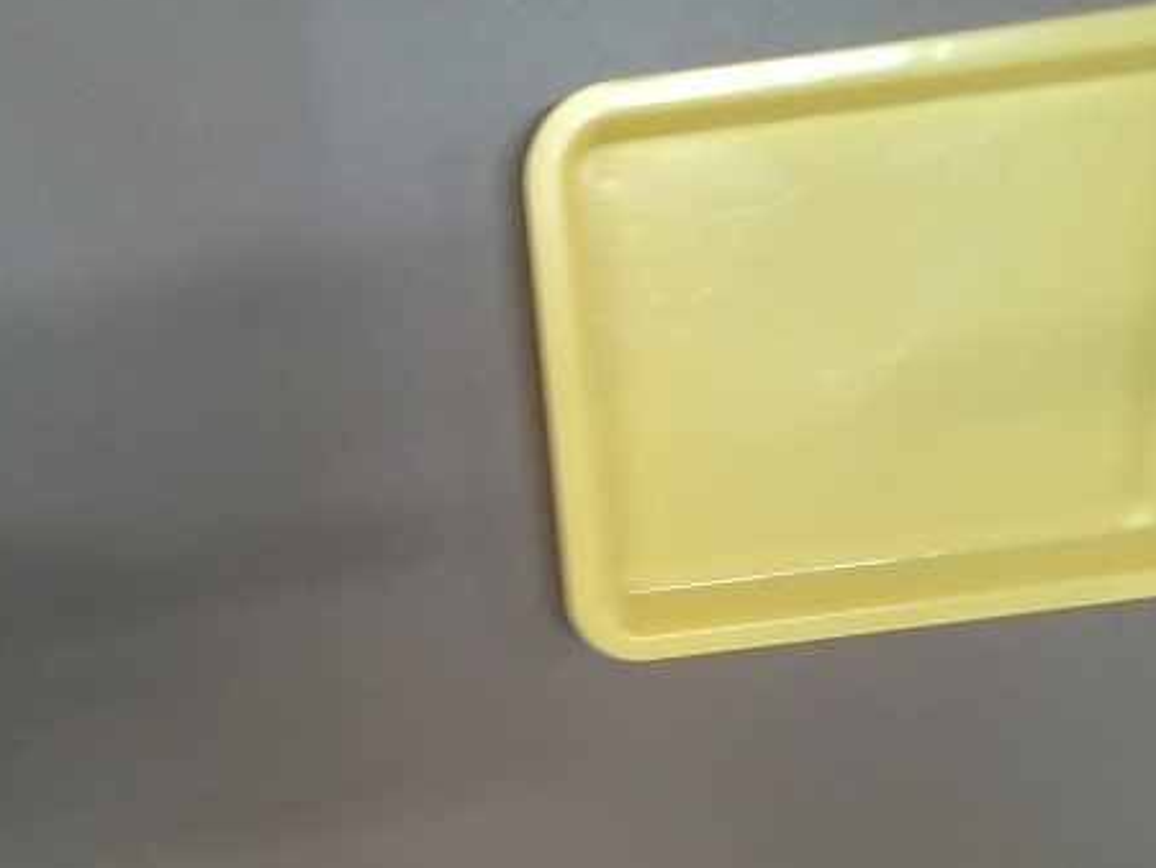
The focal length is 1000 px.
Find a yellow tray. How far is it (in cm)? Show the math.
Location: (913, 324)
Endpoints: (894, 45), (967, 618)
Apparent span = sqrt((967 - 894)**2 + (618 - 45)**2) = 578 px
Real span ~ 26.4 cm
Depth = focal length * real span / apparent span = 1000 * 26.4 / 578 = 45.7 cm
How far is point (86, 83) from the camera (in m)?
0.41
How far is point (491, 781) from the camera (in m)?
0.55
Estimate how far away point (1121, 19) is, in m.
0.39
